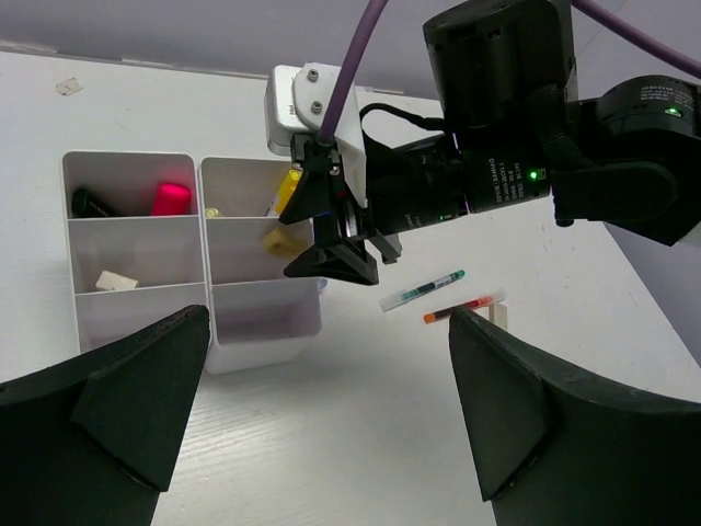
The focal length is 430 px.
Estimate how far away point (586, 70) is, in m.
0.84
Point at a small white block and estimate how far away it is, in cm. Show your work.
Position in the image: (111, 282)
Edges: (98, 281), (137, 281)
Size in pixels = 137 - 98 = 39 px
Physical size ≈ 3.0 cm
Distance = focal length × physical size / size in pixels = 430 × 3.0 / 39 = 33.1 cm
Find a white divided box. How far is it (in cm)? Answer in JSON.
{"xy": [186, 260], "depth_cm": 39.9}
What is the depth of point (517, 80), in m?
0.22
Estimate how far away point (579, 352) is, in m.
0.59
